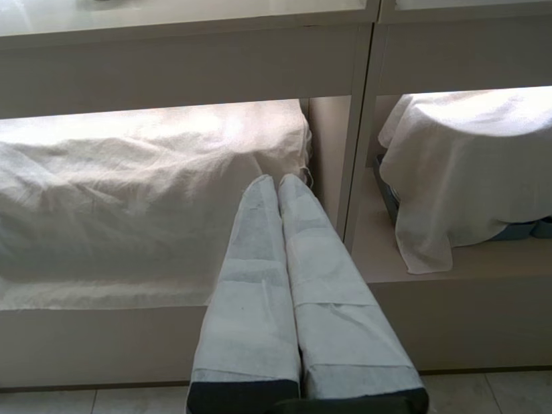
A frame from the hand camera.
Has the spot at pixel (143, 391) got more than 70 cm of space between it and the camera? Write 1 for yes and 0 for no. 1
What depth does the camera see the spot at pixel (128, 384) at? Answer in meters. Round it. About 1.05 m.
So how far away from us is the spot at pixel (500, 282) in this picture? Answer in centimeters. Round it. Around 85 cm.
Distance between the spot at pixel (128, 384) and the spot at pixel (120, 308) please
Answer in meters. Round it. I get 0.36 m.
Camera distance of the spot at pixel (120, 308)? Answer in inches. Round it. It's 32 in away.
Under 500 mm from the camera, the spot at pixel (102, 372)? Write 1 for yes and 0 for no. 0
